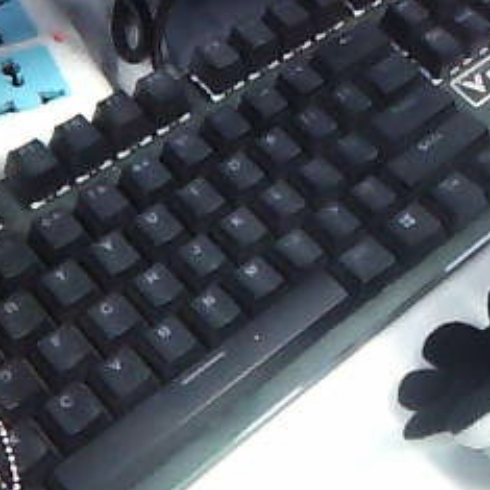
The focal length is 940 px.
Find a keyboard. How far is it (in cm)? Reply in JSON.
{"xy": [201, 242], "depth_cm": 33.5}
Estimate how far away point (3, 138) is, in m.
0.368
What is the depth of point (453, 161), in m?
0.369
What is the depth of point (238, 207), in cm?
34.8
